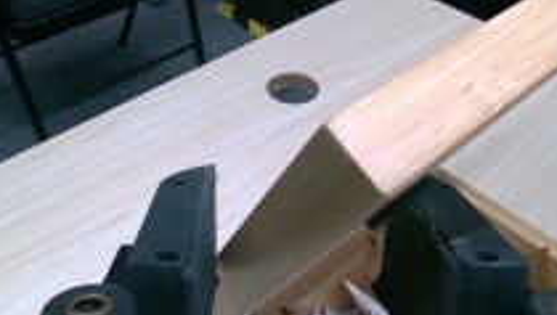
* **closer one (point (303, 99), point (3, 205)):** point (3, 205)
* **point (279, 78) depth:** 57 centimeters
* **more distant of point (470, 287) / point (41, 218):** point (41, 218)
